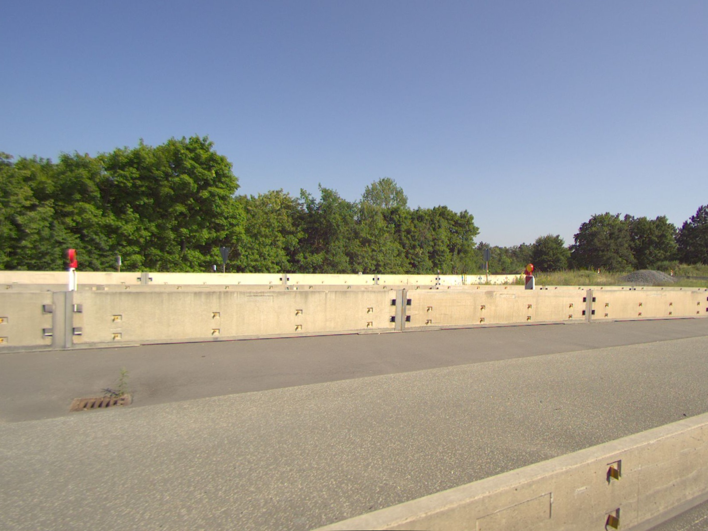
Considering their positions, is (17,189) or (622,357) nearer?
(622,357)

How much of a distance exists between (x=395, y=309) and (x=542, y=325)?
12.1 feet

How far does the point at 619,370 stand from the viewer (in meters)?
6.10

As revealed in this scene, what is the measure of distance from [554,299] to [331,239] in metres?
25.5

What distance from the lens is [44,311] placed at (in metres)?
6.87

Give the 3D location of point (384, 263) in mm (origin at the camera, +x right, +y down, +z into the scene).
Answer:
(2779, -215, 39363)

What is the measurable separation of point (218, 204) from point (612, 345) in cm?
2556

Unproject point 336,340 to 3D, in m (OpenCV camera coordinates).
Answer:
(-0.29, 1.28, 7.76)

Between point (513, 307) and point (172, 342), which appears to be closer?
point (172, 342)

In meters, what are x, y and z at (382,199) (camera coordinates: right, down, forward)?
(3.88, -8.33, 57.16)

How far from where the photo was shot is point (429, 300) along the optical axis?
9.57 metres

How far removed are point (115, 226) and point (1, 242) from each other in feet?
17.1

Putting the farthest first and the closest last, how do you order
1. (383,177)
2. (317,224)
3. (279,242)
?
(383,177)
(317,224)
(279,242)

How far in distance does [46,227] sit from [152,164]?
619cm

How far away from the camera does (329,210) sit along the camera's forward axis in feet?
112

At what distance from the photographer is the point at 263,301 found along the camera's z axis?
26.7 feet

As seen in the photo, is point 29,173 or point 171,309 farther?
point 29,173

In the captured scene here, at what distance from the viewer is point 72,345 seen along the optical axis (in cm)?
699

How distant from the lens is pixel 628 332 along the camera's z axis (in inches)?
374

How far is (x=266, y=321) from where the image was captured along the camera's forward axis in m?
8.16

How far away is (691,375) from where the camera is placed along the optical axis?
569 centimetres

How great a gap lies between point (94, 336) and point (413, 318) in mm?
5876

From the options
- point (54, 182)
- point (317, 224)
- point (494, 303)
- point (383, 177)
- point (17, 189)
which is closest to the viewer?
point (494, 303)
